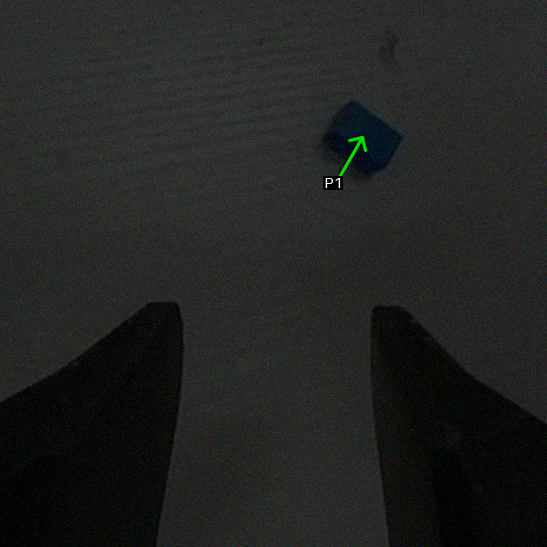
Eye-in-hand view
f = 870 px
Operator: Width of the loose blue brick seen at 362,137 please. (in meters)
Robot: 0.017 metres
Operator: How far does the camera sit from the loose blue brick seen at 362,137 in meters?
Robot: 0.205 metres
